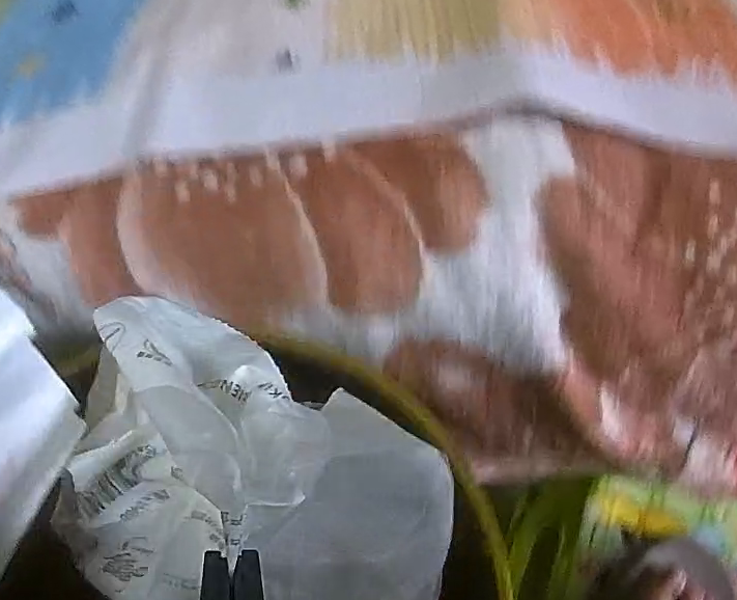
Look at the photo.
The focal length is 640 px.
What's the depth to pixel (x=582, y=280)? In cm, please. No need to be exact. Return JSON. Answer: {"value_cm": 23}
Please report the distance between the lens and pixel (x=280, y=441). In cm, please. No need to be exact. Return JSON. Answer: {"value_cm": 14}
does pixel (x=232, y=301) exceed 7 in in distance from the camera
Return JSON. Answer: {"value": true}
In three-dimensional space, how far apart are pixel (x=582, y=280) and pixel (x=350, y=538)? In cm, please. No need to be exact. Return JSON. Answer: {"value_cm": 15}
